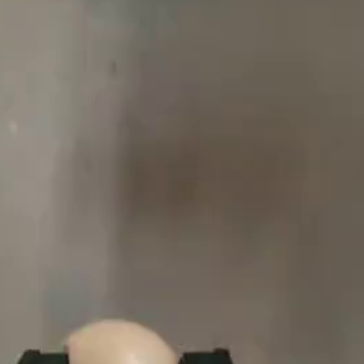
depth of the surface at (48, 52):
30 centimeters.
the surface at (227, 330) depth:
34 centimeters.
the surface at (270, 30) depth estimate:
32 centimeters.
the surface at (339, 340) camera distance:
35 centimeters.
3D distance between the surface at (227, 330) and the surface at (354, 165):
13 centimeters.
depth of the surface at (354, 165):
33 centimeters.
